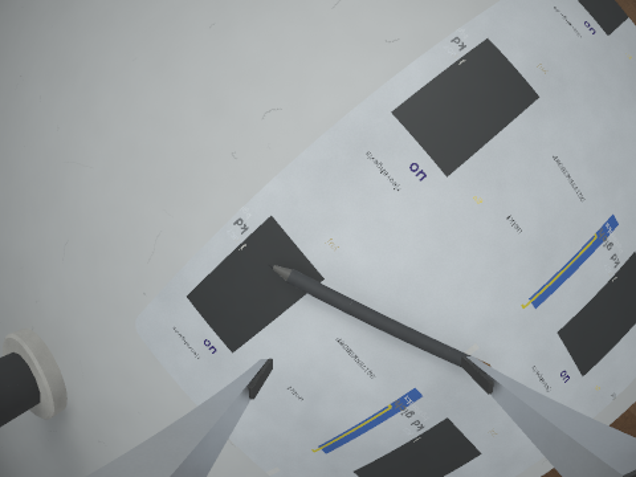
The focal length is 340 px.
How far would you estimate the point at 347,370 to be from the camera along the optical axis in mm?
179

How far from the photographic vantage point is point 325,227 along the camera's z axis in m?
0.173

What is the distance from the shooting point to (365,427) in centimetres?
18.1

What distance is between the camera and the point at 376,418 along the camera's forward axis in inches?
7.05

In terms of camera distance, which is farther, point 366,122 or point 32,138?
point 32,138

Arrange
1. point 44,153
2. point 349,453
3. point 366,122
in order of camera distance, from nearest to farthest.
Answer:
point 366,122, point 349,453, point 44,153

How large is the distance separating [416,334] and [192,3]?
0.246m

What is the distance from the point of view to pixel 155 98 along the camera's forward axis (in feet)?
0.612

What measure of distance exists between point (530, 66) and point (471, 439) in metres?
0.226

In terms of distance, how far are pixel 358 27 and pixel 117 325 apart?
248 millimetres

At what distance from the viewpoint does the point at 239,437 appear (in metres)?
0.198

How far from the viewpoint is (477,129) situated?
0.507 ft

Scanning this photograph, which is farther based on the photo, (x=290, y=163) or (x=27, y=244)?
(x=27, y=244)

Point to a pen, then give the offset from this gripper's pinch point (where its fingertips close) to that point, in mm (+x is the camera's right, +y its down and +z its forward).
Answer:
(370,316), offset (4, -18, 24)

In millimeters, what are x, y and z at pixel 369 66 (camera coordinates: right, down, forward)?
(26, -92, 163)

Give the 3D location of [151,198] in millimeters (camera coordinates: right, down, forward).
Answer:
(-104, -25, 193)

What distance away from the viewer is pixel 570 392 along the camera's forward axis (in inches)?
6.14

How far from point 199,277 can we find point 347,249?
8.8cm
